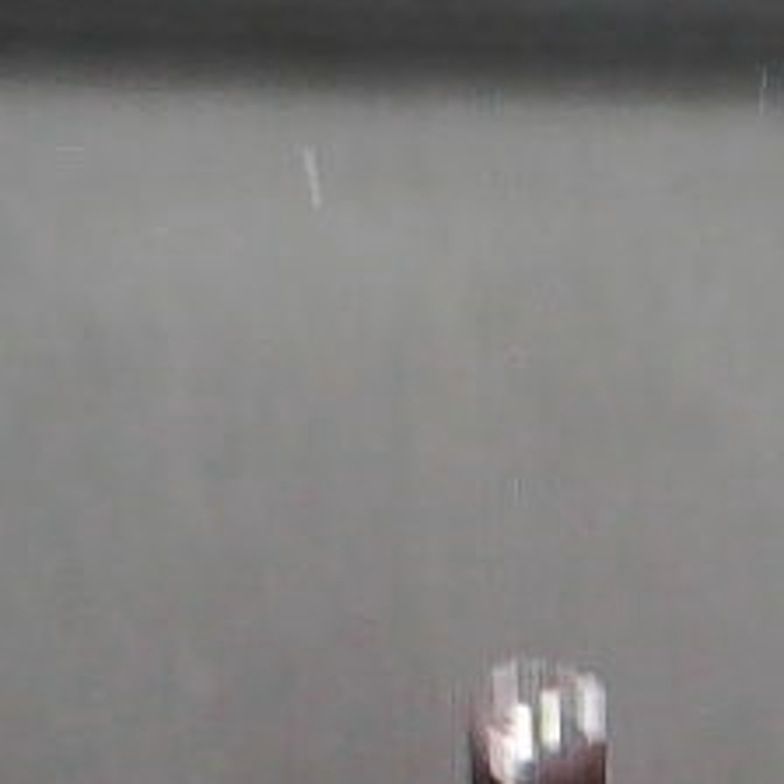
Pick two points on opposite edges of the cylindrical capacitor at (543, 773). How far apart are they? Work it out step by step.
Actual size ≈ 2.9 cm
Opposite edges: (470, 773), (603, 773)
Size in the image = 603 − 470 = 133 px
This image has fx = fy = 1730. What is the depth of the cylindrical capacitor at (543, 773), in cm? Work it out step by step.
Distance from the camera = focal length × actual size / size in the image = 1730 × 2.9 / 133 = 37.7 cm
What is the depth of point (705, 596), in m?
0.482
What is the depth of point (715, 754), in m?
0.430
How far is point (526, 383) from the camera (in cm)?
57.1
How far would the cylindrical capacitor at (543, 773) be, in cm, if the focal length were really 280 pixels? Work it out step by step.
Distance from the camera = focal length × actual size / size in the image = 280 × 2.9 / 133 = 6.1 cm
